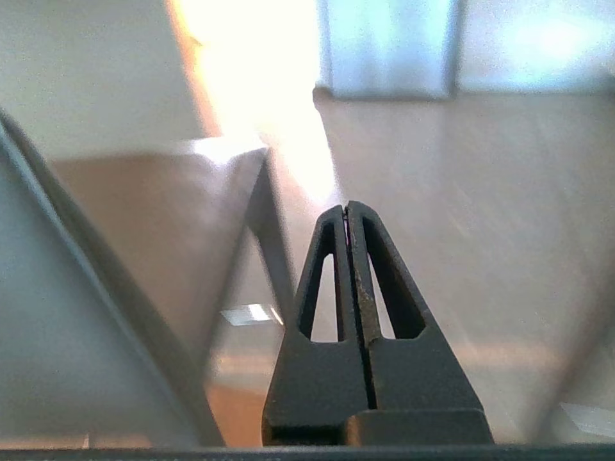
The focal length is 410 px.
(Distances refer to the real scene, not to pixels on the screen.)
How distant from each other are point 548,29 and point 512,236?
119.2 cm

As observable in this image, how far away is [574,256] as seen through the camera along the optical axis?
111.5 centimetres

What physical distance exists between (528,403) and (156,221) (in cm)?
79.5

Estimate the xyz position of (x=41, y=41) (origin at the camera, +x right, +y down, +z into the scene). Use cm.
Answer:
(-46.0, -32.7, 71.2)

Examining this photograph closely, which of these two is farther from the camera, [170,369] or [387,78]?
[387,78]

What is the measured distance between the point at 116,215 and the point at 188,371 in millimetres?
222

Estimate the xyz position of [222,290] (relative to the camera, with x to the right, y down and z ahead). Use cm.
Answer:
(-7.5, 5.3, 36.1)

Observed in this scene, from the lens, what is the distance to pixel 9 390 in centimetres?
23.9

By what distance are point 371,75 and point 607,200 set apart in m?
1.206

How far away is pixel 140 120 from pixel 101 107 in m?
0.118

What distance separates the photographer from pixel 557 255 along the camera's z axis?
1.122 metres

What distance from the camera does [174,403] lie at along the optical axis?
0.254 metres

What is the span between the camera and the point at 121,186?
0.478 meters

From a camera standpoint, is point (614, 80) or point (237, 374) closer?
point (237, 374)

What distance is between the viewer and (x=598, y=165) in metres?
1.461

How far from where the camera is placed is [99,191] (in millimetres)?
468

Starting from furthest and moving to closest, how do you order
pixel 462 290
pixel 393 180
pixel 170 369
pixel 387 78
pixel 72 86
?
pixel 387 78, pixel 393 180, pixel 462 290, pixel 72 86, pixel 170 369

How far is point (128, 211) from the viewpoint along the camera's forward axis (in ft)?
1.427

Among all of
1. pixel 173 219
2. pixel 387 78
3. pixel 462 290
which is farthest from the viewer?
pixel 387 78

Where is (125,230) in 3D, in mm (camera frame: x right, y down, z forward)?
(-180, 0, 409)

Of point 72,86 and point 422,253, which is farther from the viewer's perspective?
point 422,253

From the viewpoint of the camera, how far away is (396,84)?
2045 millimetres

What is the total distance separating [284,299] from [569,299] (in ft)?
2.433
